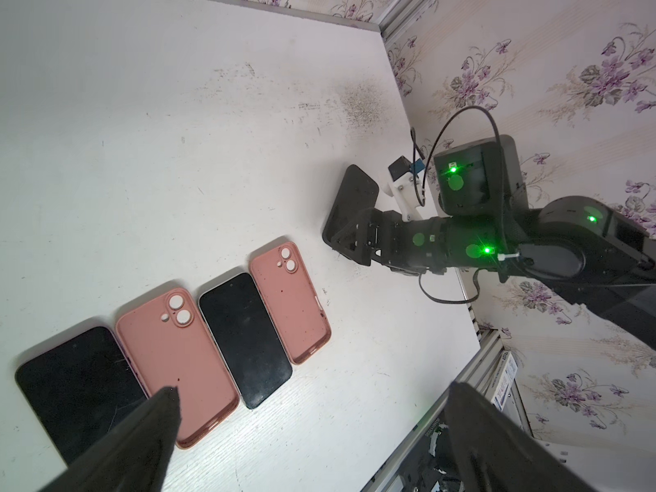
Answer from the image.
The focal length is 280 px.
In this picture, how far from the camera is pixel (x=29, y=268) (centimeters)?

Approximately 24.2 cm.

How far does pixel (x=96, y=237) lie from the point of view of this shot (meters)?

Approximately 0.273 m.

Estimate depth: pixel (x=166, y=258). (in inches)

Approximately 12.1 in.

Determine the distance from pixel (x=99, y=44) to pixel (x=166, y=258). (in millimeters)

Approximately 240 mm.

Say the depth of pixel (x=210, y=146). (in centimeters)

Approximately 35.8 cm.

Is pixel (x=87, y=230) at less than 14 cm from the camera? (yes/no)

No.

